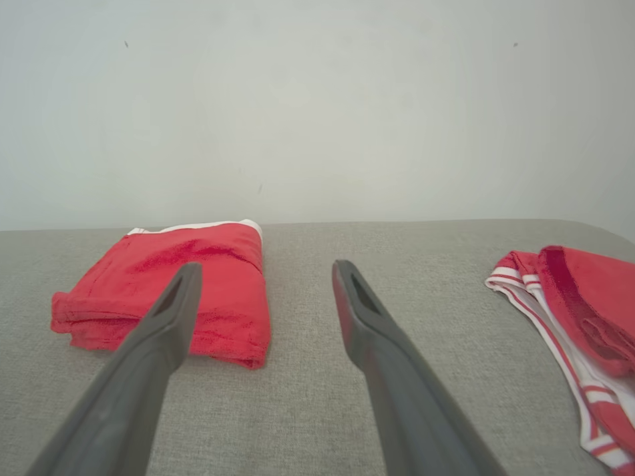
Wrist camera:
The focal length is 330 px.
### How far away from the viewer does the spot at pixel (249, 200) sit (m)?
0.610

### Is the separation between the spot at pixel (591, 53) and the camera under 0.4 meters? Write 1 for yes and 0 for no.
0

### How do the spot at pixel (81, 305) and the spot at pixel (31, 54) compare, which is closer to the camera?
spot at pixel (81, 305)

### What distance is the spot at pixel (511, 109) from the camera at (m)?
0.547

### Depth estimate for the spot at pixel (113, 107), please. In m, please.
0.540

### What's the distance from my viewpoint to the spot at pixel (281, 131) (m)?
0.560

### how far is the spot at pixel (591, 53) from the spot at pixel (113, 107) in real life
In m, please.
0.743

